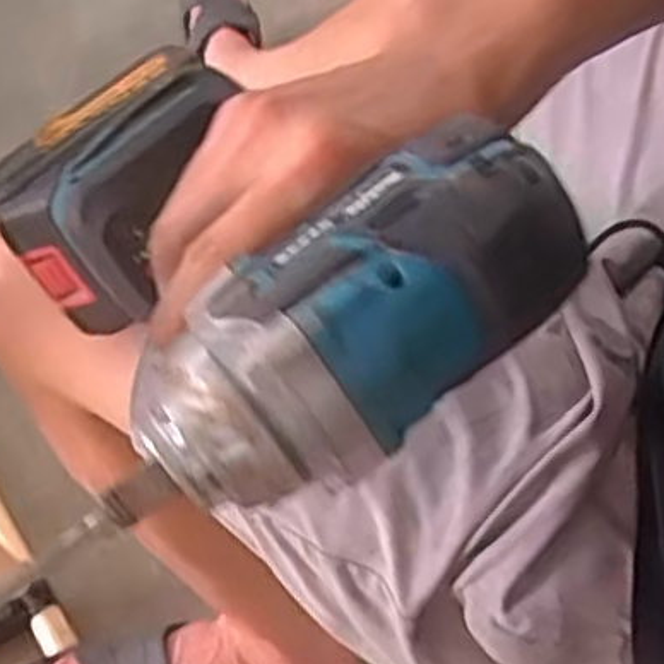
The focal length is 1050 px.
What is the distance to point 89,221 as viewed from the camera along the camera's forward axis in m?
0.387

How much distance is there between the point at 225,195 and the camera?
0.323m

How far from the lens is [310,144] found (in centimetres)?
31.3

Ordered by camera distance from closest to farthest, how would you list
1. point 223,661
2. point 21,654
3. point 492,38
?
point 492,38
point 223,661
point 21,654

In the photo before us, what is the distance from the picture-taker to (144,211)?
1.297 ft

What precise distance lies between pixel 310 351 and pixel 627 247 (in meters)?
0.288

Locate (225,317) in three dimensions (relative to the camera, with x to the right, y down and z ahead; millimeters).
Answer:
(-28, -4, 275)

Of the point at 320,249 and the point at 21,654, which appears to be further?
the point at 21,654

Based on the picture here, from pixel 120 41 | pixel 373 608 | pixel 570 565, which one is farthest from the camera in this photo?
pixel 120 41

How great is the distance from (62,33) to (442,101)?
1057 mm

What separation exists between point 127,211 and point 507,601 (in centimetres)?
21.5

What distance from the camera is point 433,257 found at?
0.893 ft

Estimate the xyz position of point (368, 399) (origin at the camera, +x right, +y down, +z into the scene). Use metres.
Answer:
(0.010, 0.018, 0.278)

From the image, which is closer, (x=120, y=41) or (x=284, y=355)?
(x=284, y=355)

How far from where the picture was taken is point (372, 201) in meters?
0.282

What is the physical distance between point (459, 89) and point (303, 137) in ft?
0.224

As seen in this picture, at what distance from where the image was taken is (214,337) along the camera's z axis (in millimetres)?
275

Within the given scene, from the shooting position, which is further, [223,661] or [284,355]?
[223,661]

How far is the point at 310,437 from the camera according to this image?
0.279m

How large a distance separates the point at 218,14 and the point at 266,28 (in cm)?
11.0

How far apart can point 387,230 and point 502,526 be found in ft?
0.648

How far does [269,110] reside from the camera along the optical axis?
1.059 feet

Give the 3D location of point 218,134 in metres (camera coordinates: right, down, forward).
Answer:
(-0.036, -0.063, 0.339)
